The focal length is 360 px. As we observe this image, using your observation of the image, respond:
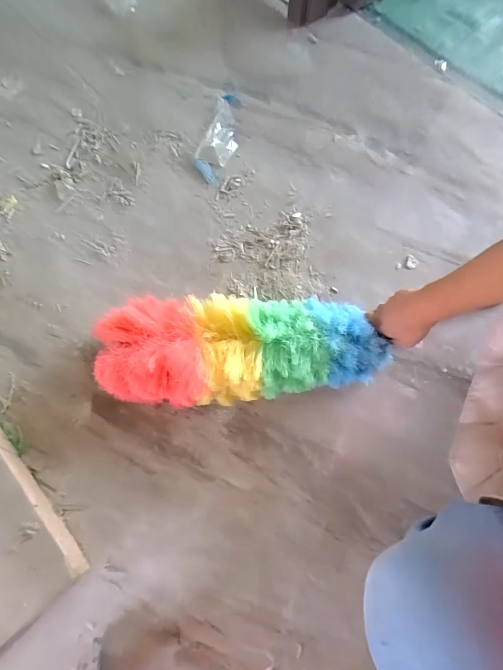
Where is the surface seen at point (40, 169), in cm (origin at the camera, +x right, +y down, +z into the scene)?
(-41.8, -32.8, 71.3)

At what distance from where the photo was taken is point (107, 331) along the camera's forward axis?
0.515 m

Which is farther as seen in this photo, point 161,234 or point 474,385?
point 161,234

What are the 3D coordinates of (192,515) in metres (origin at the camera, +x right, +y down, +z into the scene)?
(-0.085, 0.258, 0.515)

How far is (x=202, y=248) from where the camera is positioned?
665 mm

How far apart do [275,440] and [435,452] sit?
0.812ft

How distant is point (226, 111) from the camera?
0.759m

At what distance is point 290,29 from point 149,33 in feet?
1.368

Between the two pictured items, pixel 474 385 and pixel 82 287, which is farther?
pixel 82 287

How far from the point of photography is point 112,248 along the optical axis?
0.657m

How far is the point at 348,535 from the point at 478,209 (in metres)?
0.655

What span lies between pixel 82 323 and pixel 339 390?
441 mm

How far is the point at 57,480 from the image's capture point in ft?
1.738

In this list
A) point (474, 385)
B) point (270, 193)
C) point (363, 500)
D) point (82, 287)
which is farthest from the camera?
point (270, 193)

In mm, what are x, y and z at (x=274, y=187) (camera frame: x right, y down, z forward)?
(46, -294, 716)

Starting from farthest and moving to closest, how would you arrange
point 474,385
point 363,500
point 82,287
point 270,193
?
point 270,193
point 82,287
point 363,500
point 474,385

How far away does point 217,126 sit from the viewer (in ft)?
2.432

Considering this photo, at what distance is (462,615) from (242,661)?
39.1 cm

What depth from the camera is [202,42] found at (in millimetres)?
808

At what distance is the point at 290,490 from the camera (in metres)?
0.533

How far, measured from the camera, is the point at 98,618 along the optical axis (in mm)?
481

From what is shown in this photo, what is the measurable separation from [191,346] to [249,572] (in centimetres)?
32.6
